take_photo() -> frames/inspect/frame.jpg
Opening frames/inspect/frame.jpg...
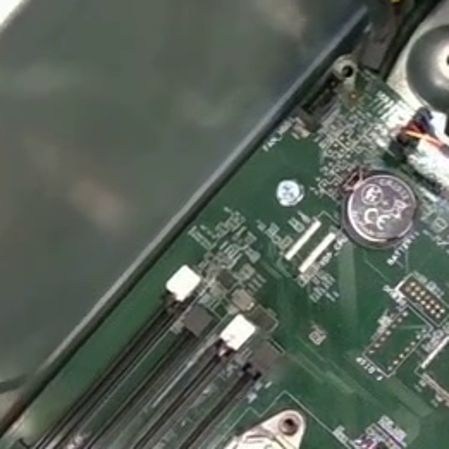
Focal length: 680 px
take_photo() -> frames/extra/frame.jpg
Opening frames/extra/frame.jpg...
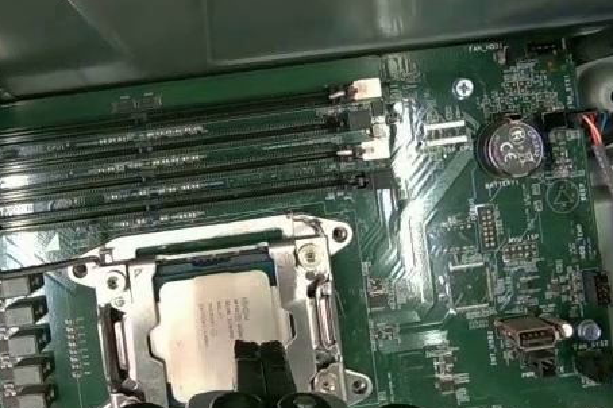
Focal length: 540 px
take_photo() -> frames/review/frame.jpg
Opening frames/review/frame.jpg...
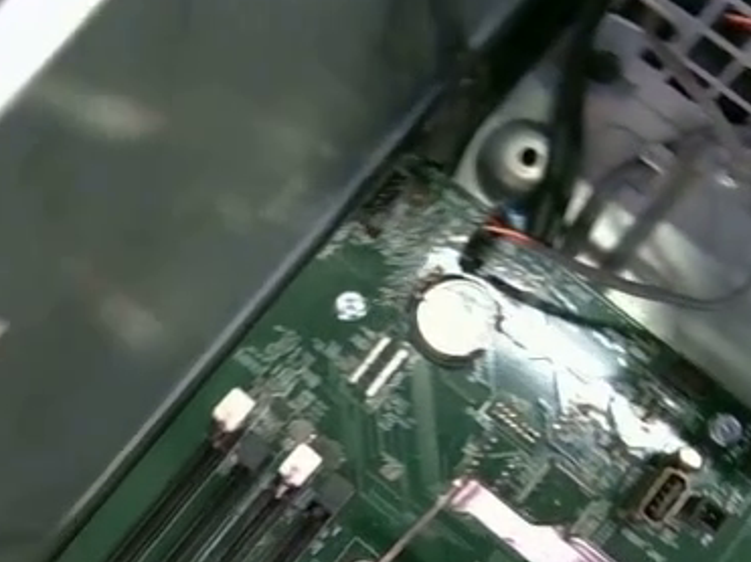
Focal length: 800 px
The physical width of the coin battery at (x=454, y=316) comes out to 0.021 meters.
